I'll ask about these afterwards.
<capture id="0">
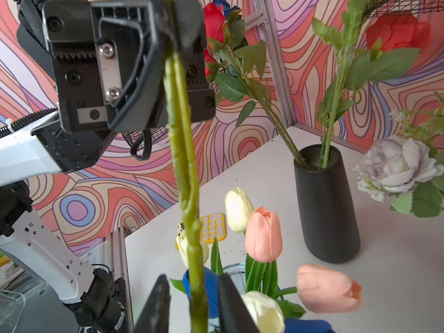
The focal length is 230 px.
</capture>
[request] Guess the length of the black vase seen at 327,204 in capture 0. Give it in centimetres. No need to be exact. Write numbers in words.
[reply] Twenty-three centimetres
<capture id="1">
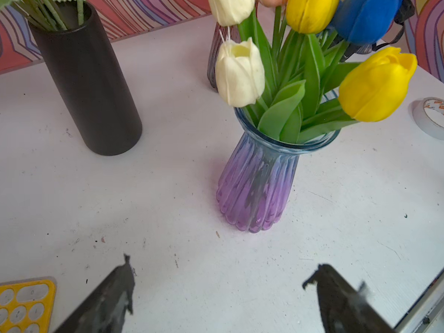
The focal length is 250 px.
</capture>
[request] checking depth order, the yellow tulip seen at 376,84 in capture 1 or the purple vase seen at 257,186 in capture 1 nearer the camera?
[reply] The yellow tulip
